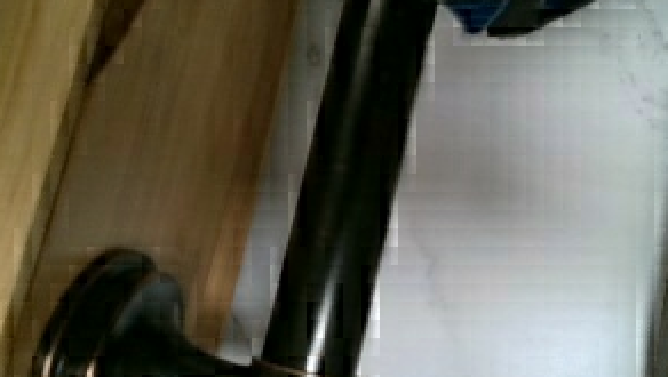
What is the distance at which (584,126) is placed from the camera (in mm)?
231

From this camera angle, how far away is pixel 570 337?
22.0 cm

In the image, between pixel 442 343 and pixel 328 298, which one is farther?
pixel 442 343

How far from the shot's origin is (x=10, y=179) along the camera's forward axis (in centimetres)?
11.8

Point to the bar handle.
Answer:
(330, 245)

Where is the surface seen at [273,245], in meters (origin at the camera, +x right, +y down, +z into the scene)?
(-0.021, 0.019, 0.239)

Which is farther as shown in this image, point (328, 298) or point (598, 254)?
point (598, 254)

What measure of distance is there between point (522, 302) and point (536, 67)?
3.11 inches

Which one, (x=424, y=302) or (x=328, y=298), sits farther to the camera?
(x=424, y=302)

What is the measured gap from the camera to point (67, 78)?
0.391 feet

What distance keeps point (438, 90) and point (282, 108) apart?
0.177ft

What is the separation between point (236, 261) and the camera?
23.4cm

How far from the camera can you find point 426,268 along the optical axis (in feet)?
0.76

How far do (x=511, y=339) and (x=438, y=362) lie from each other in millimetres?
24

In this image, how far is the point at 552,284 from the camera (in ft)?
0.73

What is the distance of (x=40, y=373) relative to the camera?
12.3cm

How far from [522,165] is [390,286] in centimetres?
5.9

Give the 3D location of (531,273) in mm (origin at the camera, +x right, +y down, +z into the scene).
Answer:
(64, 27, 225)
